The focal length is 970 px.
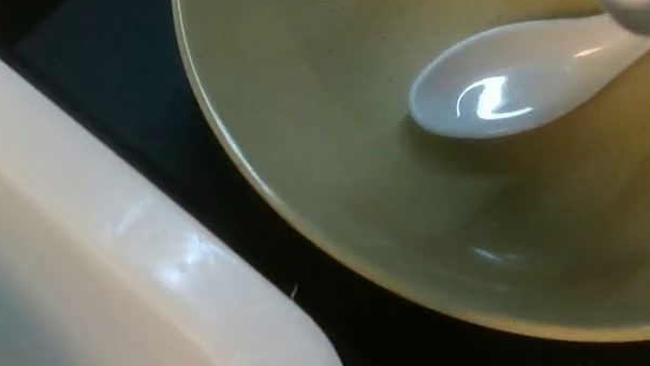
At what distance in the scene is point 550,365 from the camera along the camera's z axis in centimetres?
34.5

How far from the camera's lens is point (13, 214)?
0.731ft

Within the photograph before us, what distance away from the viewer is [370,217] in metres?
0.319

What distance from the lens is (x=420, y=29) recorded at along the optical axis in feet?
1.247

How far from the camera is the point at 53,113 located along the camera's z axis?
0.717ft

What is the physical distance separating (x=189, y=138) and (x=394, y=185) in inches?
3.19

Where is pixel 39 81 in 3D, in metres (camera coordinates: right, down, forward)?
(-0.110, -0.040, 0.366)

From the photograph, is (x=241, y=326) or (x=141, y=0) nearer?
(x=241, y=326)

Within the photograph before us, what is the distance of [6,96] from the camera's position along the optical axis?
8.60 inches

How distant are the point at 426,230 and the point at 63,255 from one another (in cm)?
14.8

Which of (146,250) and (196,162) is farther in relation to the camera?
(196,162)

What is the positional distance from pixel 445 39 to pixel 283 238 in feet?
0.326

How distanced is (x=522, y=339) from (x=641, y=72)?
0.100m

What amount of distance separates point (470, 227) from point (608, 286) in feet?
0.193

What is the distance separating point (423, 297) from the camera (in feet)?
0.818

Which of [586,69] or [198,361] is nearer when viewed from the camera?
[198,361]

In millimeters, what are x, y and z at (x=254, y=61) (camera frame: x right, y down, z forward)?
(-23, -39, 313)

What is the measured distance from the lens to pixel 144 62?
0.379 meters

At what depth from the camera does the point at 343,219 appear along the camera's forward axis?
0.291m

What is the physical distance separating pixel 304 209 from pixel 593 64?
5.27 inches

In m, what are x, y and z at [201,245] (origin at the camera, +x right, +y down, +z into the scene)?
(-0.026, 0.013, 0.204)
